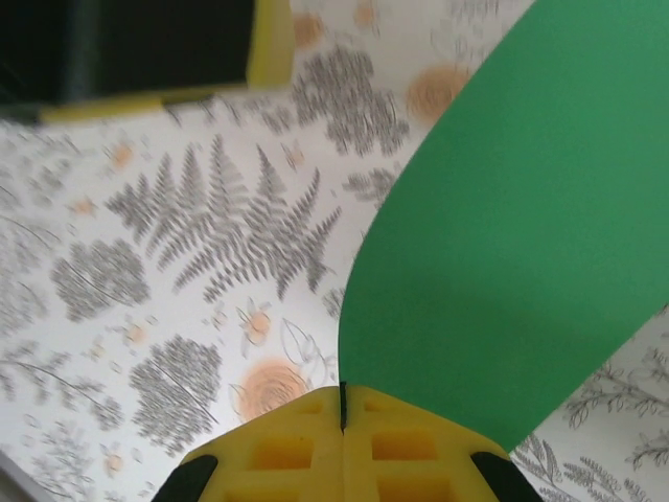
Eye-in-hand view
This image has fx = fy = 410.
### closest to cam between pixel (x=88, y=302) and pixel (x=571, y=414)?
pixel (x=571, y=414)

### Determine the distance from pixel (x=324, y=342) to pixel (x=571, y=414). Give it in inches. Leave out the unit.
4.8

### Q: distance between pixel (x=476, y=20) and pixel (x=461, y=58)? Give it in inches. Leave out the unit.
1.1

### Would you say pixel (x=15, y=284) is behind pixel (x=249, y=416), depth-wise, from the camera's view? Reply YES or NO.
YES

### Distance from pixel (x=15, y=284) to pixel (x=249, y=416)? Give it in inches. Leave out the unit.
7.5

